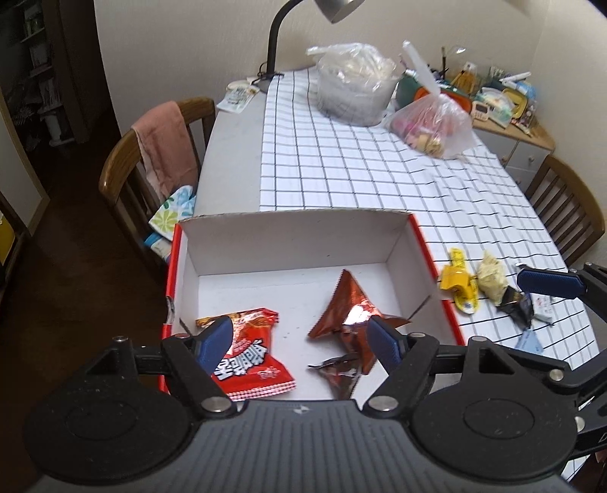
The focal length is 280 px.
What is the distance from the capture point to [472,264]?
42.7 centimetres

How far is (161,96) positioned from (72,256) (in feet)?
3.277

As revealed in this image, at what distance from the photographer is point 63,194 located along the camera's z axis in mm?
1465

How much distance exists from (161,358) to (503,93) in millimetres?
1236

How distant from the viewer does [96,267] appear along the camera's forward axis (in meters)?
1.162

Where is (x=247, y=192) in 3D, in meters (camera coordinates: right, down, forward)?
(-0.092, -0.105, 0.481)

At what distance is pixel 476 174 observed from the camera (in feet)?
1.961

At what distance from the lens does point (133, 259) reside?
121.1 cm

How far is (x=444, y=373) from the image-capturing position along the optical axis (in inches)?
3.52

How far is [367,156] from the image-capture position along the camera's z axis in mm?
581

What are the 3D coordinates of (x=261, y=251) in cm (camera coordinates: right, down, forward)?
(-4.9, -0.1, 35.3)

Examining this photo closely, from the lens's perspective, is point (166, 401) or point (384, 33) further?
point (384, 33)

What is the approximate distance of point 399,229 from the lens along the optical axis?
34.8 centimetres

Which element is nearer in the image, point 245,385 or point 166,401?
point 166,401

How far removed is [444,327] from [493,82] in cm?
116.3

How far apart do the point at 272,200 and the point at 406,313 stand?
278mm

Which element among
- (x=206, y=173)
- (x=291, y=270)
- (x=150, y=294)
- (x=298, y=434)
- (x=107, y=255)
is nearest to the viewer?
(x=298, y=434)

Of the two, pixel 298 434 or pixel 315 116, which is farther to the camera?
pixel 315 116

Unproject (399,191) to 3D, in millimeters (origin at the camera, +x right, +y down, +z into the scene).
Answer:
(193, -119, 519)

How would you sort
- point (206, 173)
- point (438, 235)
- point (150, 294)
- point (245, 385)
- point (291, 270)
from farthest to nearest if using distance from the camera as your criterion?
point (150, 294) > point (206, 173) > point (438, 235) > point (291, 270) > point (245, 385)

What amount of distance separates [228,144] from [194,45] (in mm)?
537

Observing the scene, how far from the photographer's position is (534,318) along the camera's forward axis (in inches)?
14.35

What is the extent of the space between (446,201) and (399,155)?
0.527 feet
